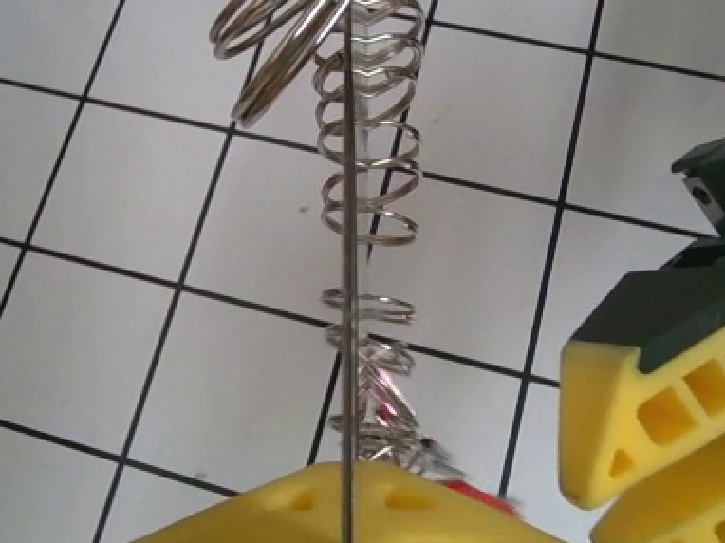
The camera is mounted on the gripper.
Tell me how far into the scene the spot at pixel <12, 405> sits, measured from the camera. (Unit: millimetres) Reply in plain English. The range from the camera to the spot at pixel <12, 405> is 422 mm.
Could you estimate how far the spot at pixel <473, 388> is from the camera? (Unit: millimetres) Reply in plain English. The range from the camera to the spot at pixel <473, 388> is 411 mm.
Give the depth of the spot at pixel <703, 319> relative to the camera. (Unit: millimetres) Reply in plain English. Relative to the camera, the spot at pixel <703, 319> sits at a depth of 163 mm.
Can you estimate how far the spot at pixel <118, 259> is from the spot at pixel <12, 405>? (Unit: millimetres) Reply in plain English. Between the spot at pixel <12, 405> and the spot at pixel <118, 259>, the distance is 101 mm.
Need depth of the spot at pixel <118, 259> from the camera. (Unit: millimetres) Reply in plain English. Relative to the camera, the spot at pixel <118, 259> sits at a depth of 439 mm.
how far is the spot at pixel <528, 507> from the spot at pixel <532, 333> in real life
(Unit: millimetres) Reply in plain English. Going straight from the spot at pixel <532, 333> to the spot at pixel <528, 507> covers 90 mm.
